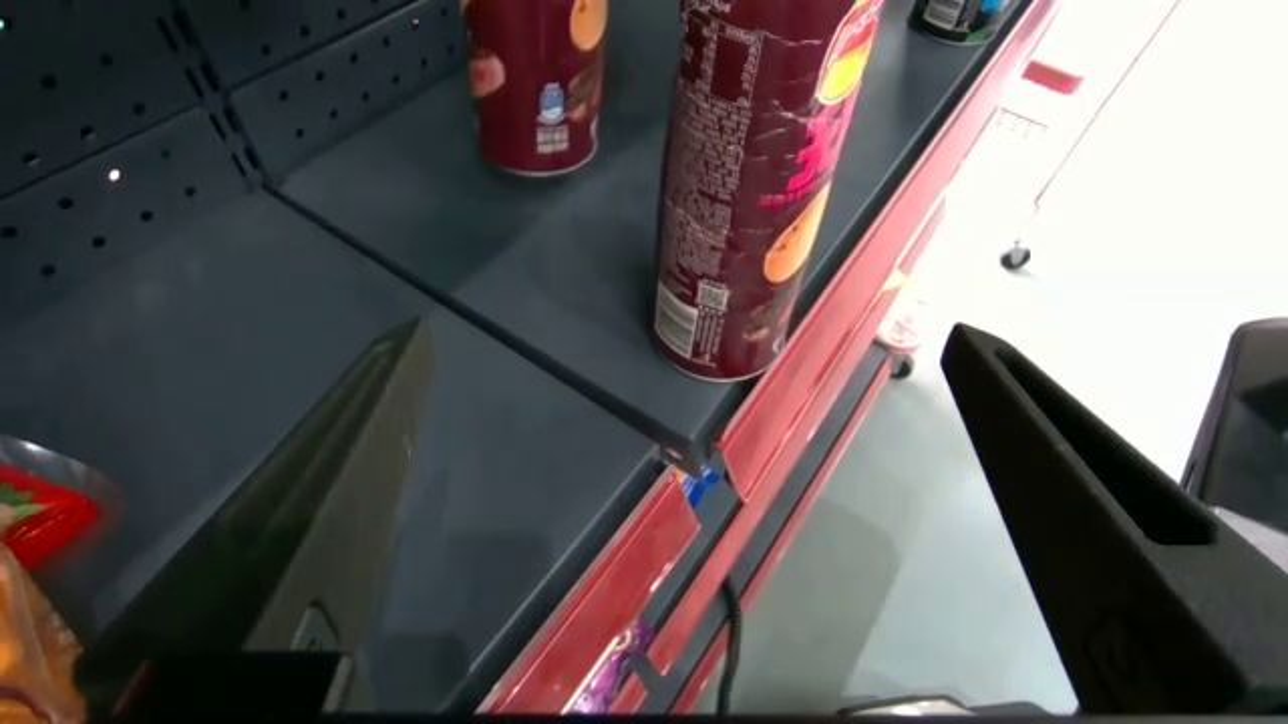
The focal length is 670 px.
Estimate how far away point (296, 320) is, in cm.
31.9
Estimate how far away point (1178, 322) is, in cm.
152.1
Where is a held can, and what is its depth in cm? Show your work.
Location: (532, 83)
Opposite edges: (471, 88), (602, 88)
Apparent span = 602 - 471 = 131 px
Actual span ≈ 6.2 cm
Distance from the camera = focal length * actual span / apparent span = 670 * 6.2 / 131 = 31.7 cm
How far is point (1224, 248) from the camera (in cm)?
163.0
